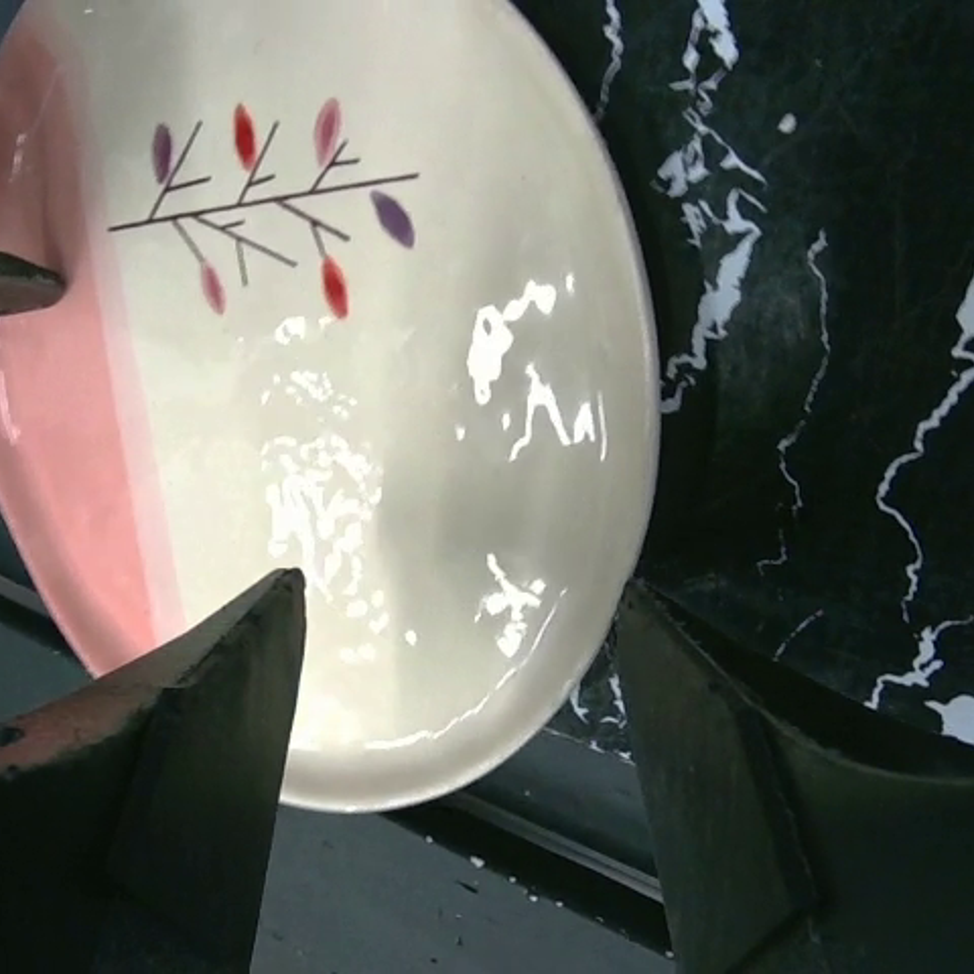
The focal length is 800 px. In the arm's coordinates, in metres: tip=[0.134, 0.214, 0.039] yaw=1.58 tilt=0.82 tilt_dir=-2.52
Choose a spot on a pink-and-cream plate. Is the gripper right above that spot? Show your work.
Pink-and-cream plate: at (343, 350)
Going straight down, the gripper lands at: (507, 568)
Gap right in the image ≈ -0.040 m
Gap up in the image ≈ 0.044 m
Image right, in the arm's axes = (cos(yaw), sin(yaw)) = (cos(1.58), sin(1.58)) = (-0.009, 1.000)
Image up, in the arm's axes = (-sin(yaw), cos(yaw)) = (-1.000, -0.009)
Move = gap right × image right + gap up × image up = -0.040 × (-0.009, 1.000) + 0.044 × (-1.000, -0.009) = (-0.044, -0.040) m
New position = tip + move = (0.134, 0.214) + (-0.044, -0.040) = (0.090, 0.174) m
Length of the move = √((-0.044)² + (-0.040)²) = 0.059 m
Lined up (within 0.02 m)? 0.059 ≥ 0.02, so no
